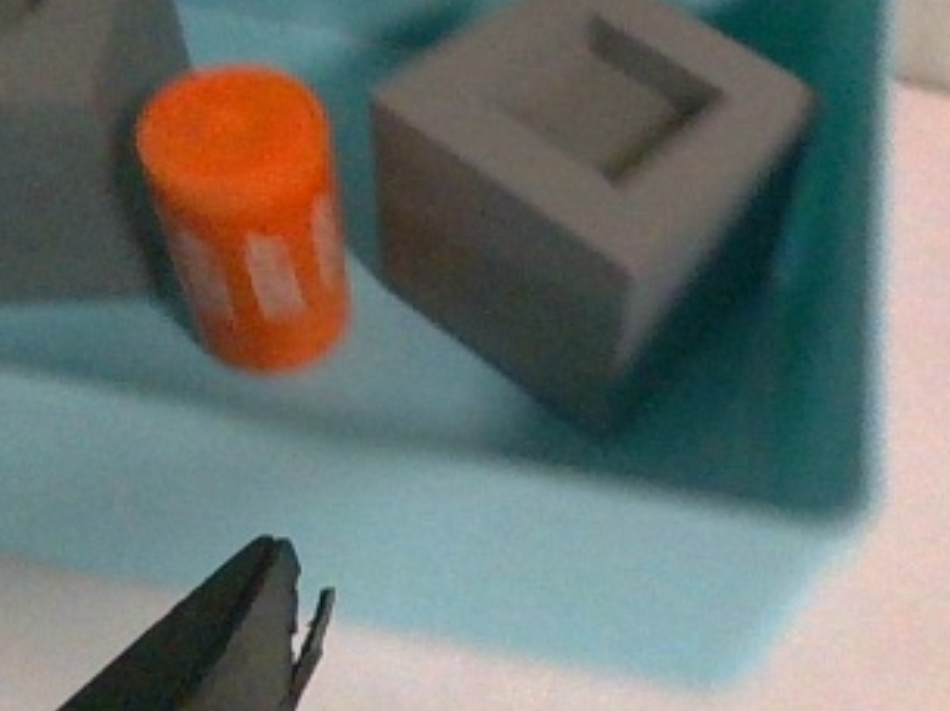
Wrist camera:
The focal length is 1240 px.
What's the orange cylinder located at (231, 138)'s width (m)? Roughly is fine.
0.04m.
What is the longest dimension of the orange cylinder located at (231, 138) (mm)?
88mm.
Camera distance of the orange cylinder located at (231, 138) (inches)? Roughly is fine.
12in.
